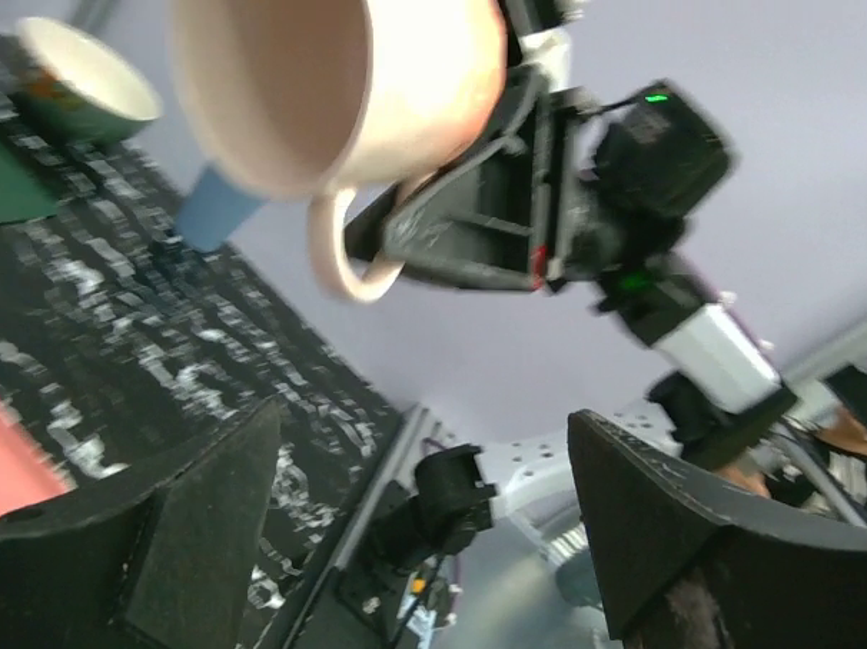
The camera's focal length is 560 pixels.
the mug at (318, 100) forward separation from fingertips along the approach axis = 0.124 m
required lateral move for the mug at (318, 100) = left
